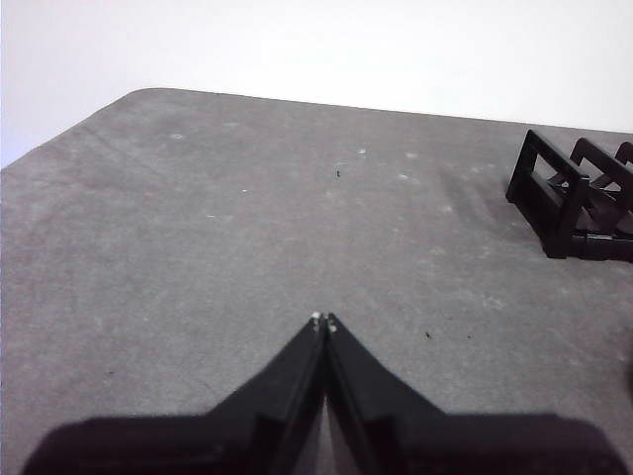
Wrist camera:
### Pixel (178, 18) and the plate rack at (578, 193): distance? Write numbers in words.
Six hundred millimetres

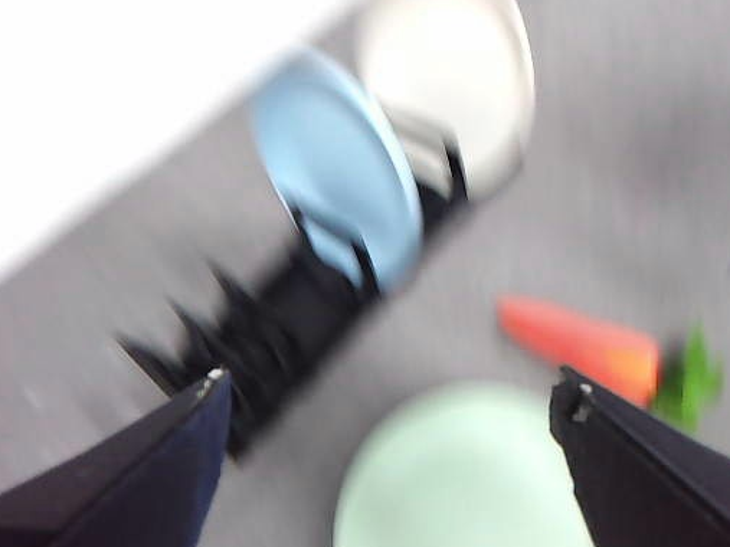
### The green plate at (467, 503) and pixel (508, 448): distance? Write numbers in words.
Fifty millimetres

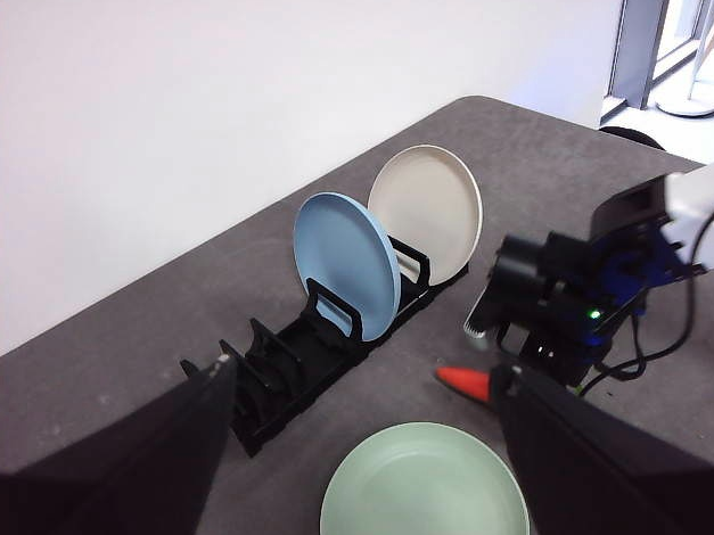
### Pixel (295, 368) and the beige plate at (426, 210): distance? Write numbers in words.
Two hundred ninety-seven millimetres

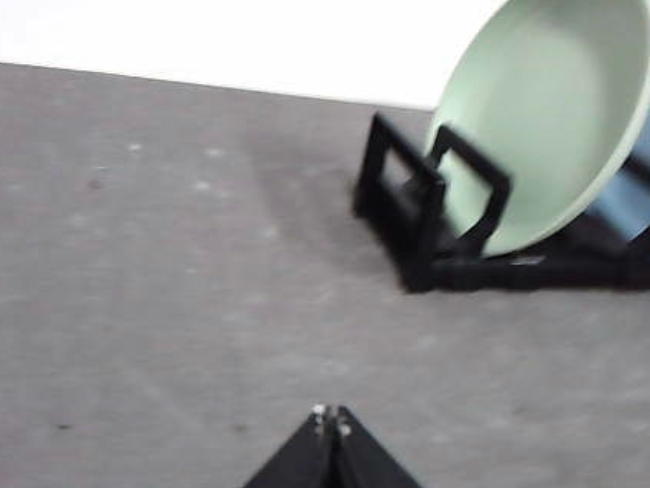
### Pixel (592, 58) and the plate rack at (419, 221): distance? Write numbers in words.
One hundred fifty-one millimetres

